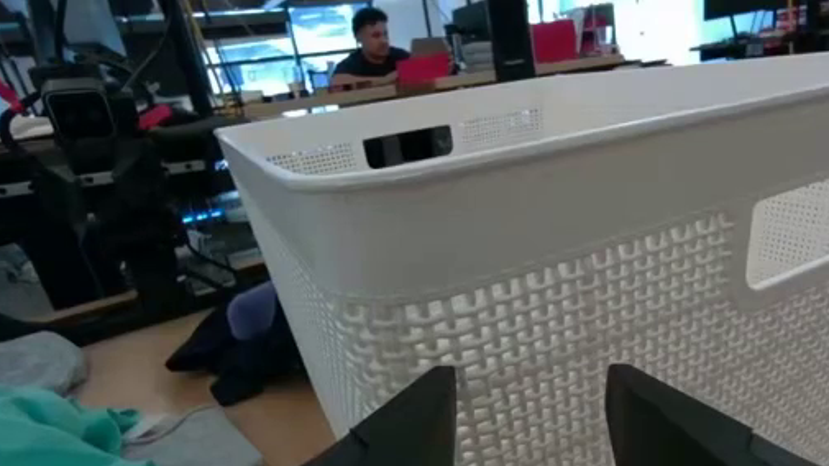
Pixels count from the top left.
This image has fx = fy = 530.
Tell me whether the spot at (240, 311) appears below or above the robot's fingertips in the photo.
Above
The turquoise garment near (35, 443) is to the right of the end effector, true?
No
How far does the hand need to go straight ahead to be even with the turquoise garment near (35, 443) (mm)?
162 mm
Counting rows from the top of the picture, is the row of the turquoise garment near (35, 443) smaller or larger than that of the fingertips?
Larger
